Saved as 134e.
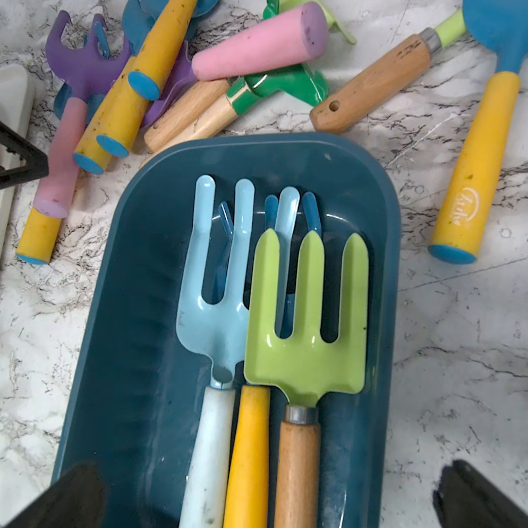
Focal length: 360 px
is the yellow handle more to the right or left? Right.
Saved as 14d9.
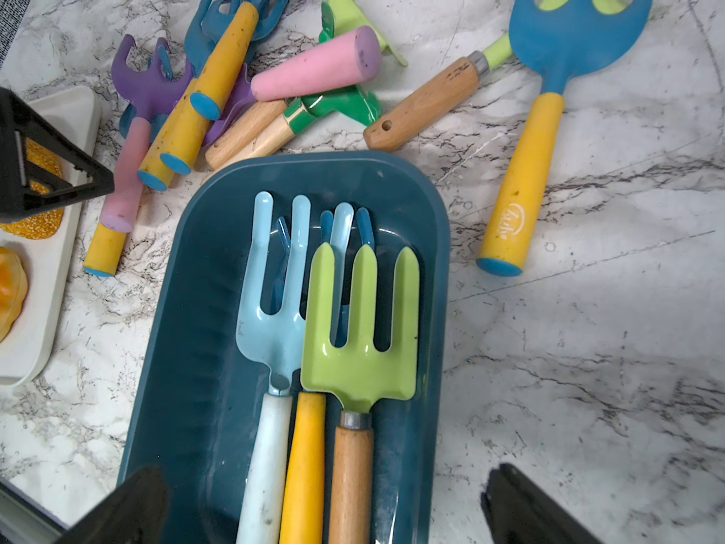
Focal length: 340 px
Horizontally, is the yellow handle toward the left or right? Right.
